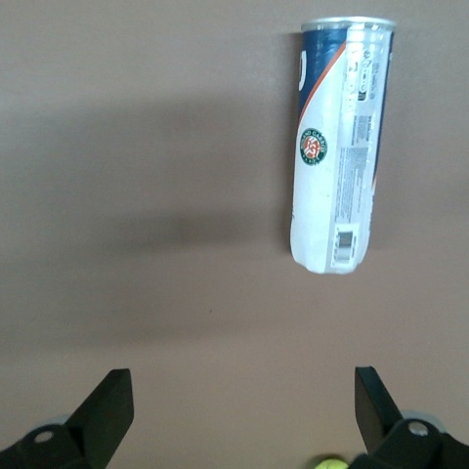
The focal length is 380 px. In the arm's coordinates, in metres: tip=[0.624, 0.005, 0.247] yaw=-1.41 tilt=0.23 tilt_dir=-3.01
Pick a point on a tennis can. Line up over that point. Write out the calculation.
Tennis can: pixel (337, 146)
Spot straight below the gripper: (256, 214)
Offset right in the image ≈ 0.068 m
Offset up in the image ≈ 0.076 m
Image right, in the arm's axes = (cos(yaw), sin(yaw)) = (cos(-1.41), sin(-1.41)) = (0.160, -0.987)
Image up, in the arm's axes = (-sin(yaw), cos(yaw)) = (0.987, 0.160)
Move = offset right · image right + offset up · image up = 0.068 · (0.160, -0.987) + 0.076 · (0.987, 0.160) = (0.086, -0.055) m
Target = tip + move = (0.624, 0.005) + (0.086, -0.055) = (0.710, -0.050) m
Distance to move = √(0.086² + (-0.055)²) = 0.102 m
Lined up already (within 0.02 m)? 0.102 ≥ 0.02, so no
